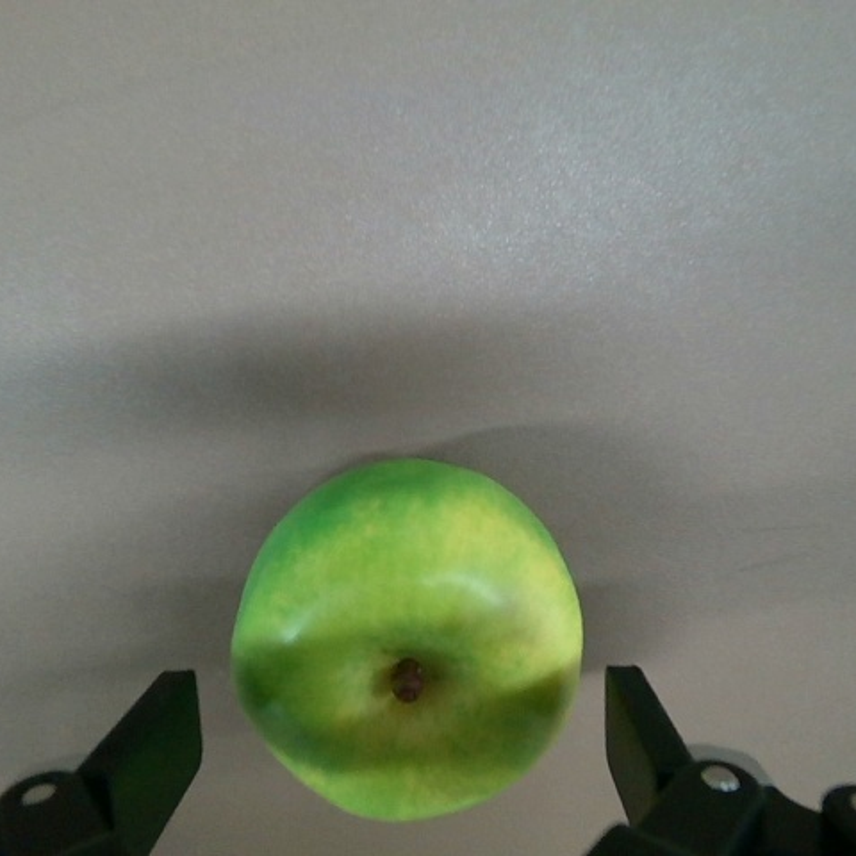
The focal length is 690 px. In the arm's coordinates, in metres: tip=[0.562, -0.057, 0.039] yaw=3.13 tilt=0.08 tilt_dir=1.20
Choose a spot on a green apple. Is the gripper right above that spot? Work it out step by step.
Green apple: at (405, 651)
Going straight down, the gripper lands at: (403, 681)
Gap right in the picture ≈ 0.003 m
Gap up in the picture ≈ 0.016 m
Picture right, in the arm's axes = (cos(yaw), sin(yaw)) = (cos(3.13), sin(3.13)) = (-1.000, 0.012)
Picture up, in the arm's axes = (-sin(yaw), cos(yaw)) = (-0.012, -1.000)
Move = gap right * picture right + gap up * picture up = 0.003 * (-1.000, 0.012) + 0.016 * (-0.012, -1.000) = (-0.003, -0.016) m
Target = tip + move = (0.562, -0.057) + (-0.003, -0.016) = (0.559, -0.073) m
Length of the move = sqrt((-0.003)^2 + (-0.016)^2) = 0.016 m
Lined up (within 0.02 m)? 0.016 < 0.02, so yes
